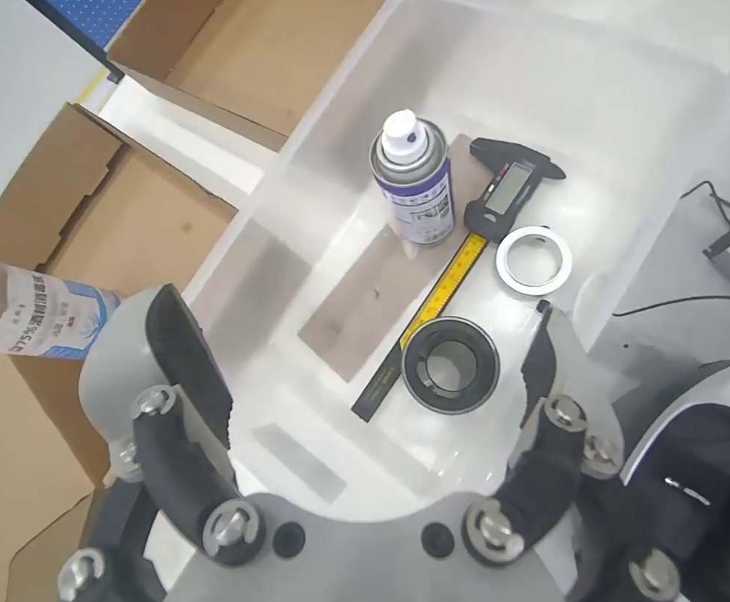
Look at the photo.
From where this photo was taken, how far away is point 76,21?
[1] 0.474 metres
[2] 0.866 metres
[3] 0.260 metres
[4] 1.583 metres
4
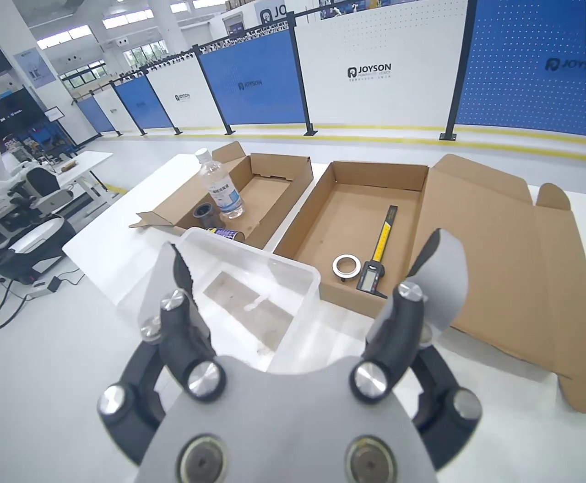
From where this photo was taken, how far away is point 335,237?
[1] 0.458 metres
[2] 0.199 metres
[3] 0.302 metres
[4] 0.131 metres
1
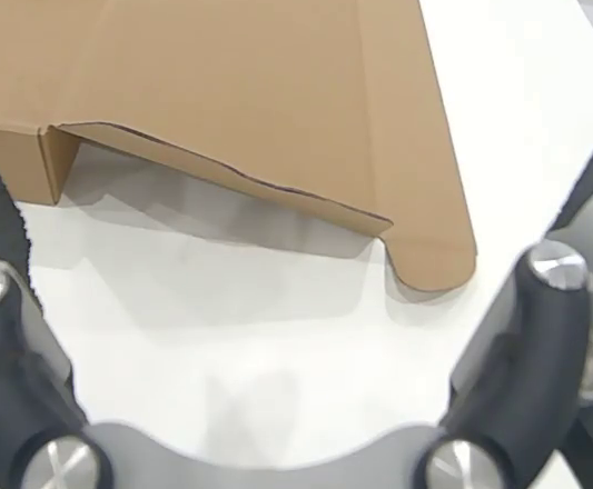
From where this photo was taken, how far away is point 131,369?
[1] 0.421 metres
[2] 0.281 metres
2
